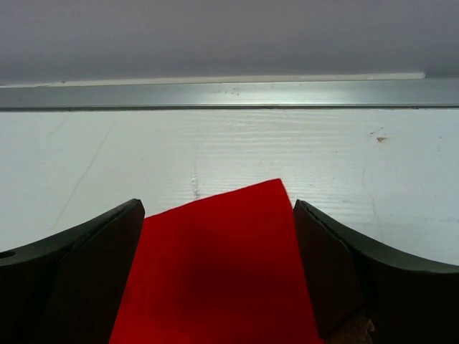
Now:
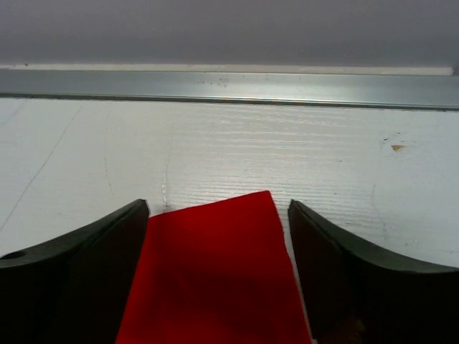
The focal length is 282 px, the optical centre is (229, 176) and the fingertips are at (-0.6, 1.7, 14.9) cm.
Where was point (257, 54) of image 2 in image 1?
[263, 66]
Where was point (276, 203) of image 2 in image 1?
[286, 189]
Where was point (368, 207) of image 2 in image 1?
[360, 188]
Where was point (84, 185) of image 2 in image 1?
[126, 182]
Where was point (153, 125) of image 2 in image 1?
[181, 129]
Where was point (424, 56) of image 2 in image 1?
[401, 64]
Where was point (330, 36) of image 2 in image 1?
[323, 51]
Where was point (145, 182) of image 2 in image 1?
[177, 177]
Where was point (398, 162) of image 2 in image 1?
[382, 151]
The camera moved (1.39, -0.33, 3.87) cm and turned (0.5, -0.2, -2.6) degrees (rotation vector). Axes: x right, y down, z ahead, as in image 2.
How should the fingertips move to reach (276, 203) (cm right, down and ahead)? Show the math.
Same point in image 1: (286, 189)
Lens distortion: small, but there's too little parallax to triangulate reliably
Depth by eye ≈ 15.7 cm
Right of the camera = (x - centre x) × depth / focal length = (276 - 229) × 15.7 / 282 = 2.6 cm
Down from the camera = (y - centre y) × depth / focal length = (203 - 176) × 15.7 / 282 = 1.5 cm
Offset = (right, down, depth) - fingertips = (2.6, 1.5, 15.7) - (-0.6, 1.7, 14.9) = (3.2, -0.2, 0.8) cm
Between the fingers? maybe
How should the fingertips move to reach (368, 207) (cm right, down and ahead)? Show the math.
Same point in image 1: (360, 188)
Lens distortion: small
Corrected for the turn = (360, 188) rotated by (-0.5, 0.2, 2.6) degrees = (361, 196)
Parallax in y = 196 - 207 = -11 px
Pixels from centre = 196 - 176 = 20 px
Depth = (focal length × move down - pixels from centre × move ahead) / parallax = (282 × (-0.33) - 20 × 3.87) / (-11) = (-93.06 - 77.4) / (-11) = -170.46 / (-11) = 15.5 cm
Right of the camera = (x - centre x) × depth / focal length = (368 - 229) × 15.5 / 282 = 7.6 cm
Down from the camera = (y - centre y) × depth / focal length = (207 - 176) × 15.5 / 282 = 1.7 cm
Offset = (right, down, depth) - fingertips = (7.6, 1.7, 15.5) - (-0.6, 1.7, 14.9) = (8.2, 0.0, 0.6) cm
Between the fingers? no
